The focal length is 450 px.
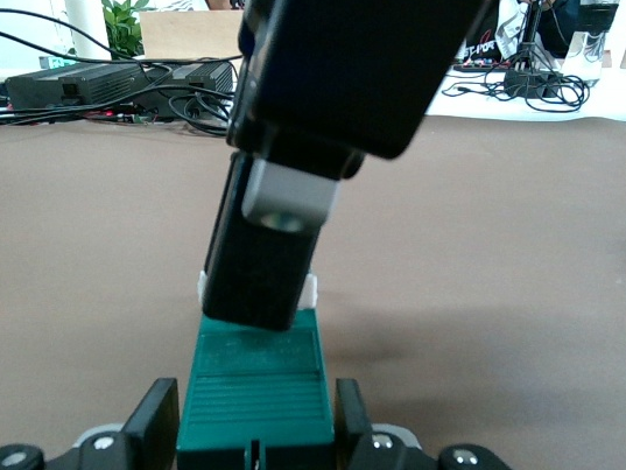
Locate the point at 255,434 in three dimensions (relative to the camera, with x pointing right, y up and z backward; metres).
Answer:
(-0.016, -0.054, -0.120)

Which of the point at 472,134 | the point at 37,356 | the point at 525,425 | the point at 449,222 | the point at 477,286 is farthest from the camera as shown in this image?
the point at 472,134

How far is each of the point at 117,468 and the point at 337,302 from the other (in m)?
0.144

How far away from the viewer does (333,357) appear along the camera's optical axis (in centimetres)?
19.2

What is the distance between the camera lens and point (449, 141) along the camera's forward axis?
1.694 feet

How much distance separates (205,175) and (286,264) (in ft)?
0.962

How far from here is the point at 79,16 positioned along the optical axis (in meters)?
0.832

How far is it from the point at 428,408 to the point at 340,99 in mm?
121

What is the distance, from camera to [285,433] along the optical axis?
12.1cm

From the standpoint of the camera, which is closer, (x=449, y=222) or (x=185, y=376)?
(x=185, y=376)

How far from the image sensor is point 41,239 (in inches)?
11.37

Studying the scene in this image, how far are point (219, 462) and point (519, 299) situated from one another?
177 millimetres

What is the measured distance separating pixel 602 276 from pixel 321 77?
0.229m

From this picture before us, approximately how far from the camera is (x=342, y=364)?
0.188 m

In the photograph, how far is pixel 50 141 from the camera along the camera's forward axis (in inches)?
20.30

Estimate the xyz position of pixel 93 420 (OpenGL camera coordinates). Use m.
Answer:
(-0.080, -0.068, -0.158)

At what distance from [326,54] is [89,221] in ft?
0.905

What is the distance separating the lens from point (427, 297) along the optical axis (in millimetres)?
234

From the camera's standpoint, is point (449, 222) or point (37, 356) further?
point (449, 222)

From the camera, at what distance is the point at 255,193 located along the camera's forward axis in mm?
118

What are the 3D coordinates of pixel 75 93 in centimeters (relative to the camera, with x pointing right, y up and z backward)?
(-34.1, 20.2, -63.5)

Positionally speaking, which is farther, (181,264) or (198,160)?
(198,160)

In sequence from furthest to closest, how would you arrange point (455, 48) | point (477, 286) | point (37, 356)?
point (477, 286) → point (37, 356) → point (455, 48)
